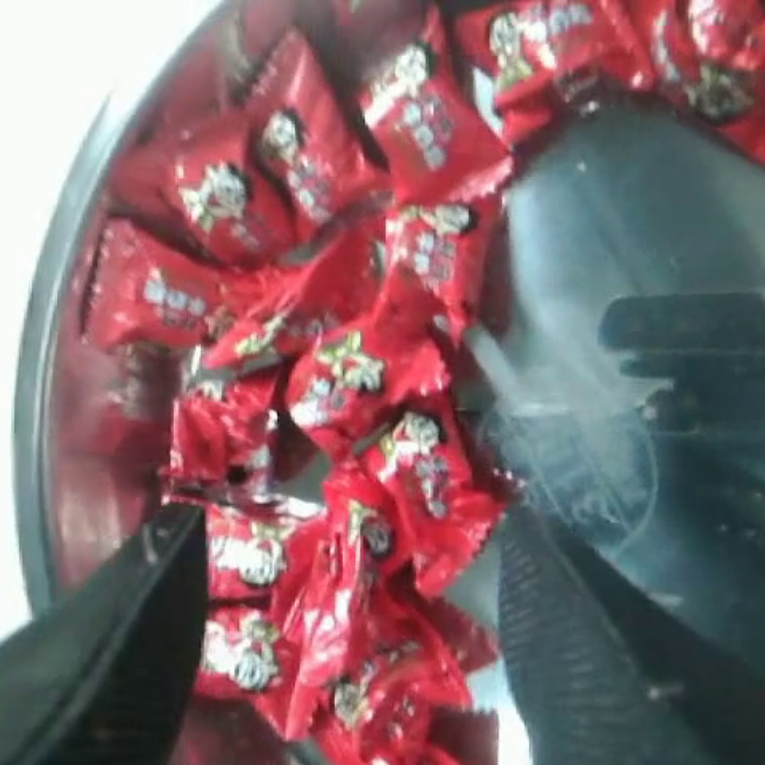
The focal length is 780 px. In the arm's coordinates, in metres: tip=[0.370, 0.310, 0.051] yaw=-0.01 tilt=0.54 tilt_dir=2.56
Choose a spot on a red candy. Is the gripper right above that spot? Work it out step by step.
Red candy: at (445, 155)
Spot straight below the gripper: (459, 489)
Error right in the picture ~ -0.007 m
Error up in the picture ~ 0.069 m
Picture right, in the arm's axes = (cos(yaw), sin(yaw)) = (cos(-0.01), sin(-0.01)) = (1.000, -0.010)
Picture up, in the arm's axes = (-sin(yaw), cos(yaw)) = (0.010, 1.000)
Move = error right * picture right + error up * picture up = -0.007 * (1.000, -0.010) + 0.069 * (0.010, 1.000) = (-0.006, 0.069) m
New position = tip + move = (0.370, 0.310) + (-0.006, 0.069) = (0.364, 0.379) m
Length of the move = sqrt((-0.006)**2 + 0.069**2) = 0.069 m
Lined up (within 0.02 m)? 0.069 >= 0.02, so no
